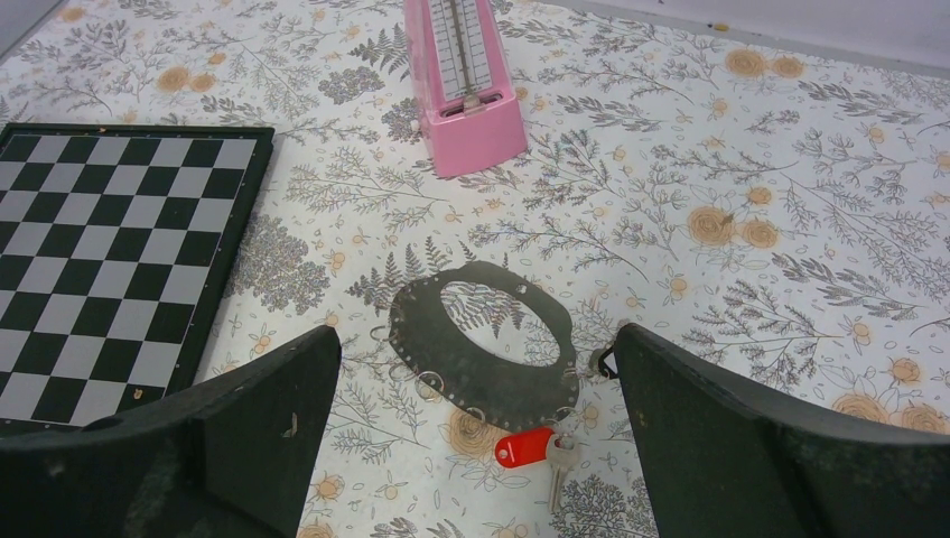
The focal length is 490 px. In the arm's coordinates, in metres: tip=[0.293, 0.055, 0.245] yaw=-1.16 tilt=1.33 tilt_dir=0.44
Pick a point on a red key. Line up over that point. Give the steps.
Red key: at (519, 448)
Spot straight below the gripper: (511, 436)
Error right in the picture ≈ 0.005 m
Error up in the picture ≈ -0.008 m
Picture right, in the arm's axes = (cos(yaw), sin(yaw)) = (cos(-1.16), sin(-1.16)) = (0.399, -0.917)
Picture up, in the arm's axes = (-sin(yaw), cos(yaw)) = (0.917, 0.399)
Move = error right × picture right + error up × picture up = 0.005 × (0.399, -0.917) + (-0.008) × (0.917, 0.399) = (-0.005, -0.008) m
Target = tip + move = (0.293, 0.055) + (-0.005, -0.008) = (0.288, 0.047) m
Distance to move = √((-0.005)² + (-0.008)²) = 0.009 m
Lined up before the move (within 0.02 m)? 0.009 < 0.02, so yes
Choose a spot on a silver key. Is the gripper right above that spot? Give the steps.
Silver key: at (562, 454)
Spot straight below the gripper: (511, 436)
Error right in the picture ≈ 0.037 m
Error up in the picture ≈ -0.012 m
Picture right, in the arm's axes = (cos(yaw), sin(yaw)) = (cos(-1.16), sin(-1.16)) = (0.399, -0.917)
Picture up, in the arm's axes = (-sin(yaw), cos(yaw)) = (0.917, 0.399)
Move = error right × picture right + error up × picture up = 0.037 × (0.399, -0.917) + (-0.012) × (0.917, 0.399) = (0.004, -0.039) m
Target = tip + move = (0.293, 0.055) + (0.004, -0.039) = (0.297, 0.016) m
Distance to move = √(0.004² + (-0.039)²) = 0.039 m
Lined up (within 0.02 m)? 0.039 ≥ 0.02, so no
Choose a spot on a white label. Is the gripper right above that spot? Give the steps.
White label: at (456, 55)
Spot straight below the gripper: (511, 436)
Error right in the picture ≈ -0.031 m
Error up in the picture ≈ 0.272 m
Picture right, in the arm's axes = (cos(yaw), sin(yaw)) = (cos(-1.16), sin(-1.16)) = (0.399, -0.917)
Picture up, in the arm's axes = (-sin(yaw), cos(yaw)) = (0.917, 0.399)
Move = error right × picture right + error up × picture up = -0.031 × (0.399, -0.917) + 0.272 × (0.917, 0.399) = (0.237, 0.137) m
Target = tip + move = (0.293, 0.055) + (0.237, 0.137) = (0.530, 0.192) m
Distance to move = √(0.237² + 0.137²) = 0.274 m
Lined up (within 0.02 m)? 0.274 ≥ 0.02, so no
